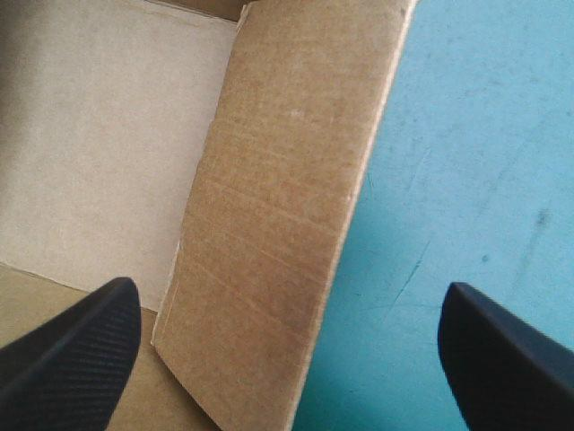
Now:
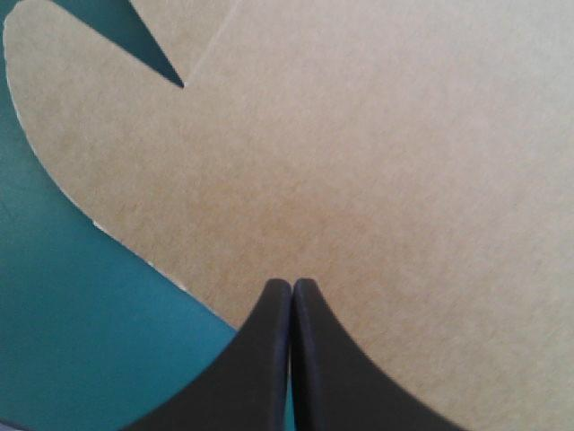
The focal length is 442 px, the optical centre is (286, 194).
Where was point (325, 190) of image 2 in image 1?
out of view
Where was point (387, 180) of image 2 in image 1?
out of view
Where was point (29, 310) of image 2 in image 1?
out of view
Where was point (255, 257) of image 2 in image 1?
out of view
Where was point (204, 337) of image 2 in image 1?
out of view
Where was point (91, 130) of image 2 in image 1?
out of view
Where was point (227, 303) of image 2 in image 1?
out of view
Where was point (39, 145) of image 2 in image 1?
out of view
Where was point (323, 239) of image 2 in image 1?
out of view
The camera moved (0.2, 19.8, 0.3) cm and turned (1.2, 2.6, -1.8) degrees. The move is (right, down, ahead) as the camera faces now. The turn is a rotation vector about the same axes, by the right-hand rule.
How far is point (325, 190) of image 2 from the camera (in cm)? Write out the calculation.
In image 1: out of view, so can't triangulate
Depth: about 25.3 cm
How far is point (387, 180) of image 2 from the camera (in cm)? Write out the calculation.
In image 1: out of view, so can't triangulate
Depth: about 25.2 cm
